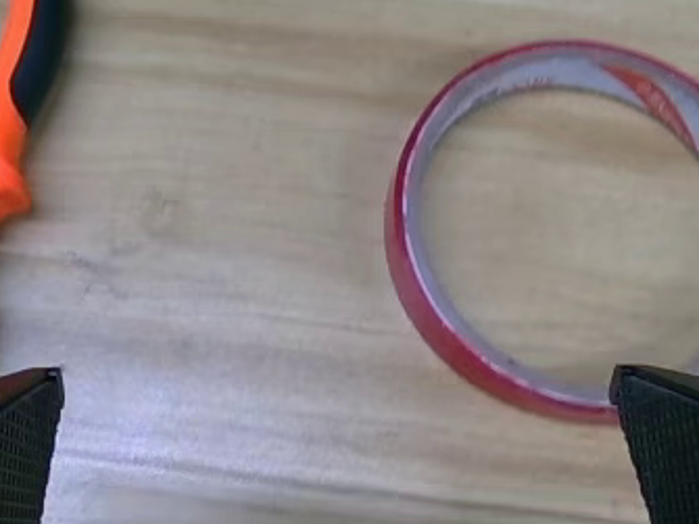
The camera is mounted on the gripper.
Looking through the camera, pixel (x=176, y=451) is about 17.4 cm away.
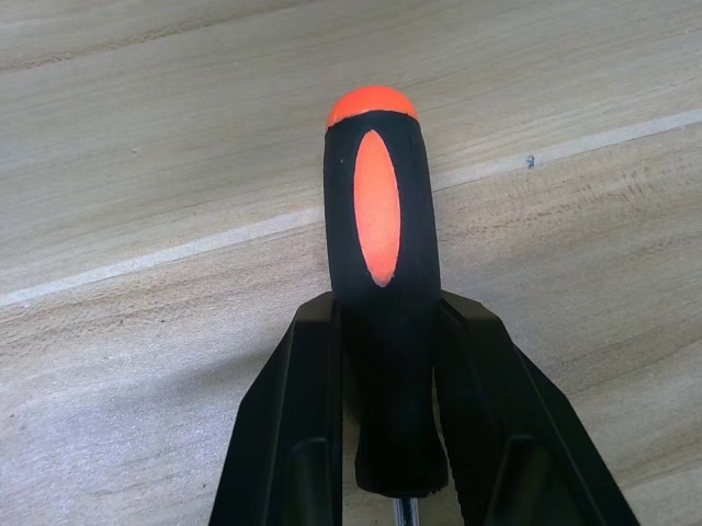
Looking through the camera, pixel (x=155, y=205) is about 11.4 cm away.
